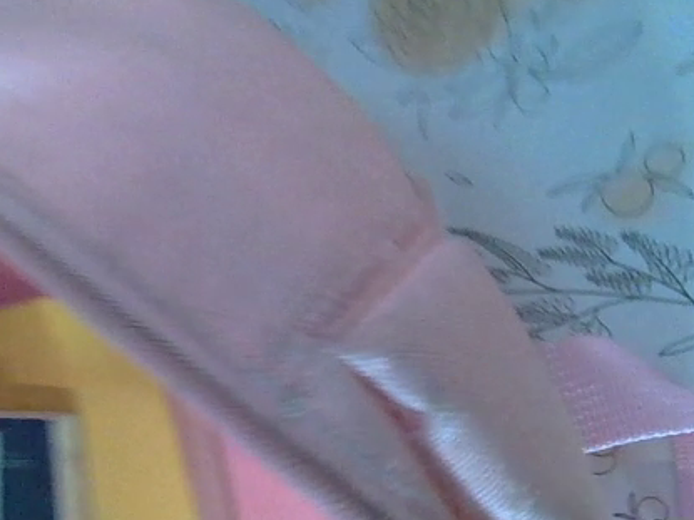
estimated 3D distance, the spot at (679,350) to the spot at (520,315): 38 mm
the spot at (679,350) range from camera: 151 mm
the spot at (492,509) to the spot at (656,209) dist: 91 mm
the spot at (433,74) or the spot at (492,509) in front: the spot at (492,509)
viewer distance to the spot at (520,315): 170 mm
